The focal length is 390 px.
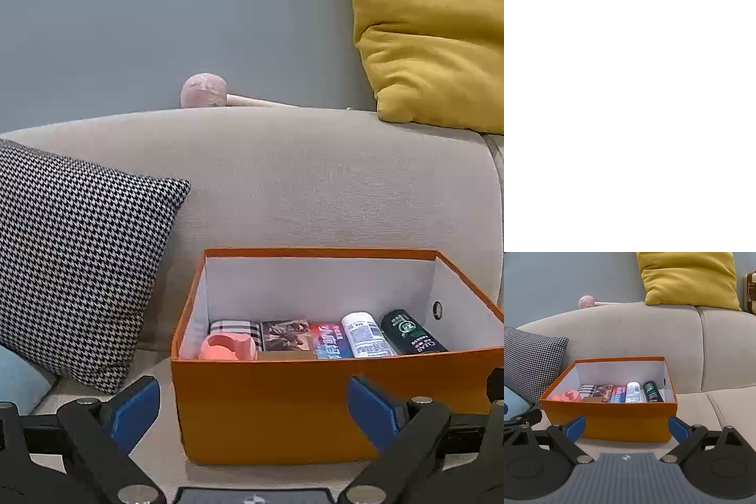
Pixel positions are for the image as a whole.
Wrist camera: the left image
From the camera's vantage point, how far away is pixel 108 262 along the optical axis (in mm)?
390

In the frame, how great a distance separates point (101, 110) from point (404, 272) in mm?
621

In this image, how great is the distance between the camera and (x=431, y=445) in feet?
0.226

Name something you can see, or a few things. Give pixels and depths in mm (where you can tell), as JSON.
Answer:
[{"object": "black bottle", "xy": [411, 333], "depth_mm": 401}, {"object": "orange box", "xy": [278, 411], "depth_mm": 260}, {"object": "pink plush", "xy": [205, 91], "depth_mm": 662}, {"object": "yellow cushion", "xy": [460, 31], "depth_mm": 488}, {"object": "dark picture box", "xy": [286, 335]}, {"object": "plaid box", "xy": [234, 328]}]

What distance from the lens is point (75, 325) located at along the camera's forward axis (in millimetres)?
370

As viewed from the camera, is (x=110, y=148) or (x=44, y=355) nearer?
(x=44, y=355)

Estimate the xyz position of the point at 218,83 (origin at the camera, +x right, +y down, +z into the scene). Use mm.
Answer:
(-62, -315, 664)

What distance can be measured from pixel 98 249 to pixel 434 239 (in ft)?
1.456

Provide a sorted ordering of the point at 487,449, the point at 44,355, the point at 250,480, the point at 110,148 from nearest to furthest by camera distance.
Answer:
the point at 487,449 → the point at 250,480 → the point at 44,355 → the point at 110,148

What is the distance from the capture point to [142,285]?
40.9cm

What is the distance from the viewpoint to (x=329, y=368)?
0.811ft

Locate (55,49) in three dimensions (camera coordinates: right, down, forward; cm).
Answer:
(-40.2, -42.5, 63.0)

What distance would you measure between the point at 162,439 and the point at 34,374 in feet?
0.493

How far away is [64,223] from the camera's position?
38.1 cm

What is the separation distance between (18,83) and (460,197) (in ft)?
2.836

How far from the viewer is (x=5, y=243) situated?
36.1 centimetres

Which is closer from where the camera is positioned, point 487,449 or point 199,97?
point 487,449

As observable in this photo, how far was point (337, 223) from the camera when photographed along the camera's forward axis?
502mm
